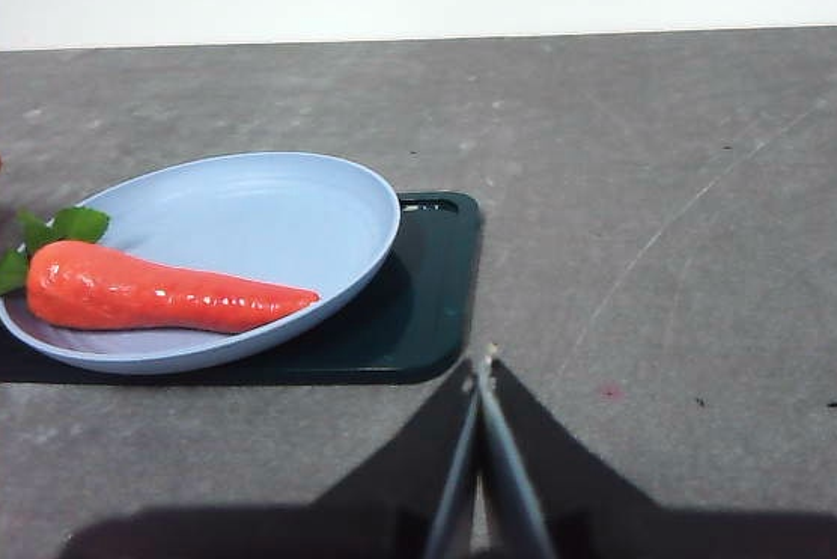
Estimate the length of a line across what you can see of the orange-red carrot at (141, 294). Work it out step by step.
True size ≈ 11.9 cm
Opposite edges: (28, 277), (283, 317)
Size in the image = √((283 − 28)² + (317 − 277)²) = 258 px
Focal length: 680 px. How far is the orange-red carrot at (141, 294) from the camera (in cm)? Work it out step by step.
Depth = focal length × true size / size in the image = 680 × 11.9 / 258 = 31.4 cm
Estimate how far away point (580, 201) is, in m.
0.425
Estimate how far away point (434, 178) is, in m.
0.464
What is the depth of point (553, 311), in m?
0.336
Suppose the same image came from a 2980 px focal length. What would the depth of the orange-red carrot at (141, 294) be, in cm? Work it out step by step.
Depth = focal length × true size / size in the image = 2980 × 11.9 / 258 = 137.4 cm
